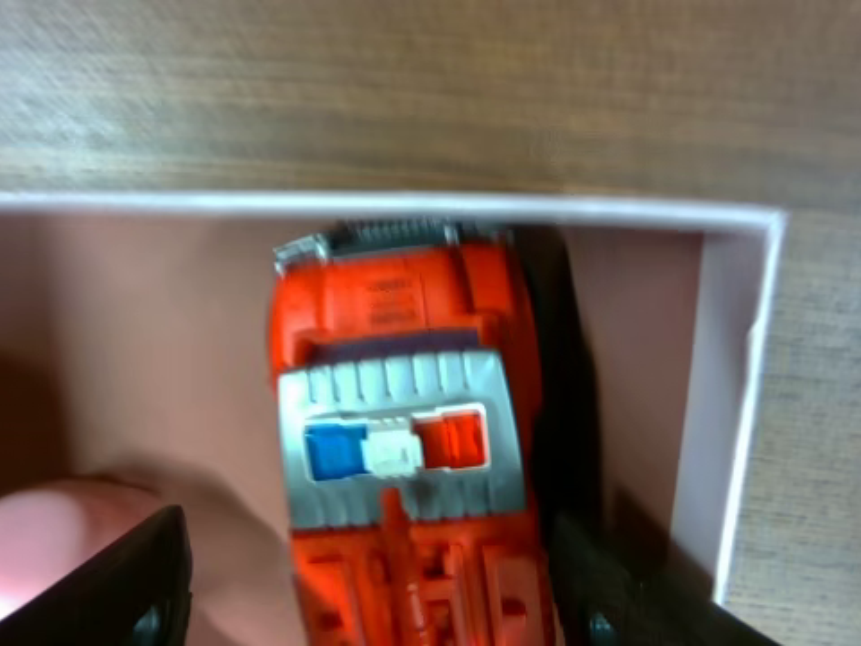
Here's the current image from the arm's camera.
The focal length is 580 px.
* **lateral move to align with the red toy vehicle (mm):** 3 right
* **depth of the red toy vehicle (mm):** 104
